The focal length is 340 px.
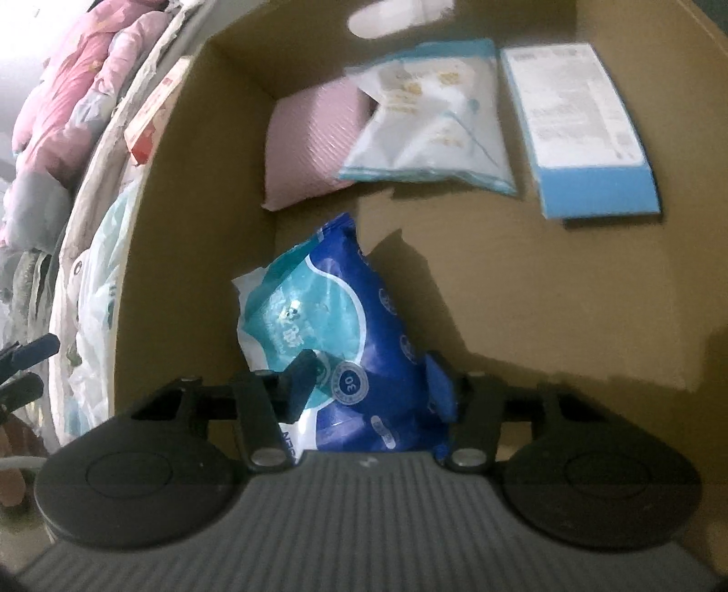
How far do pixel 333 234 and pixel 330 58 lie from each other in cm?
16.8

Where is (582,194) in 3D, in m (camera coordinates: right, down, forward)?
(0.107, -0.044, 0.145)

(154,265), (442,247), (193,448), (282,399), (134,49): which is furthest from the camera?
(134,49)

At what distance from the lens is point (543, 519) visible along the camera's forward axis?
3.9 cm

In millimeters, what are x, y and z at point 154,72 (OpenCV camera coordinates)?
(-460, -440, 500)

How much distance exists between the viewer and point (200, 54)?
0.182 meters

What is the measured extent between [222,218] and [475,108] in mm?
170

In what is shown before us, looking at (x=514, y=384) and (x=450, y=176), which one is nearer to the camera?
(x=514, y=384)

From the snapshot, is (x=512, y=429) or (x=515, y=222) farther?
(x=515, y=222)

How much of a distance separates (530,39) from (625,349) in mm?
217

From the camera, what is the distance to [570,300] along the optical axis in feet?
0.497

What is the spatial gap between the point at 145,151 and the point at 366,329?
1.451ft

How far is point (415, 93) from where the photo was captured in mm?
184

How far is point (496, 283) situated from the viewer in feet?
0.560

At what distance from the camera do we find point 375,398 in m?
0.127

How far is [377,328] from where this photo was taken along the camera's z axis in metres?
0.130

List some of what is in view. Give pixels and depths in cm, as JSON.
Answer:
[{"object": "flat blue-edged box", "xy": [582, 127], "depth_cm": 14.9}, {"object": "cardboard box", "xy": [190, 237], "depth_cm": 17.6}, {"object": "pink pack", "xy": [314, 140], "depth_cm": 22.2}]

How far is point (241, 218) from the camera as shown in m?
0.213
